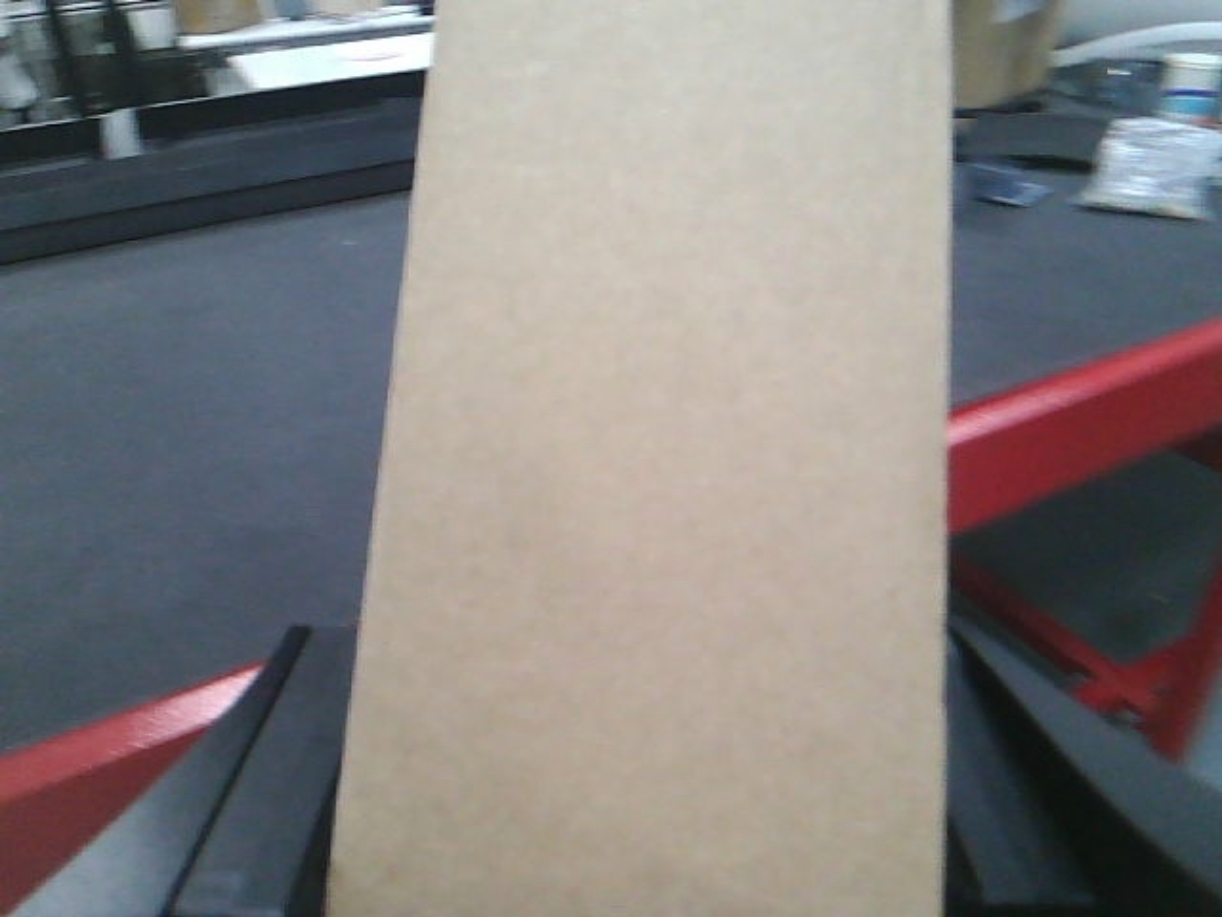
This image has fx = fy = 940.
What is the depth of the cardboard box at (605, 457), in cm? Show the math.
Real size ~ 4.7 cm
Edge pixels: (383, 455), (946, 461)
Size in pixels = sqrt((946 - 383)**2 + (461 - 455)**2) = 563 px
Depth = focal length * real size / size in pixels = 940 * 4.7 / 563 = 7.8 cm
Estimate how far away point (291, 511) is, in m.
0.628
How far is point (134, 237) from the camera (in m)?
1.111
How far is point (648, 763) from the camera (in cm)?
7.4
